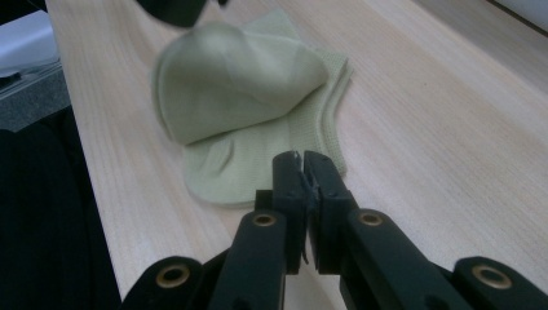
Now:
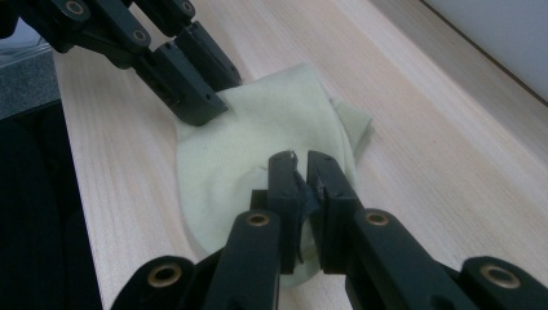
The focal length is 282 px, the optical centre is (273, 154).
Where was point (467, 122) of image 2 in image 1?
[458, 61]
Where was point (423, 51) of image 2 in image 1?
out of view
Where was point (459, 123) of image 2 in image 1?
[450, 63]
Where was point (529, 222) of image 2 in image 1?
[527, 151]
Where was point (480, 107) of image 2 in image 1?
[472, 46]
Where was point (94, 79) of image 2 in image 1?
[94, 63]
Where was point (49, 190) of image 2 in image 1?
[70, 178]
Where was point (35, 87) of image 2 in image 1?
[60, 100]
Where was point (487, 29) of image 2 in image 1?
out of view
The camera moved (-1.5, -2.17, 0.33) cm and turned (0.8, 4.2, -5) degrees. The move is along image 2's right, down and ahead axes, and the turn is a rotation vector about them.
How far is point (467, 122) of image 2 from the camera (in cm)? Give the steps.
In image 1: (458, 61)
Lens distortion: small
With the camera's turn undone = (458, 61) rotated by (-0.8, -4.2, 5) degrees = (436, 84)
Parallax in y = 84 - 122 = -38 px
Pixels from centre = 84 - 154 = -70 px
Depth = (focal length * move down - pixels from centre * move ahead) / parallax = (282 * (-2.17) - (-70) * 0.33) / (-38) = (-611.94 - (-23.1)) / (-38) = -588.84 / (-38) = 15.5 cm
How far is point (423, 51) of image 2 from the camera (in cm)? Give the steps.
In image 1: out of view, so can't triangulate
Depth by eye: about 17.9 cm
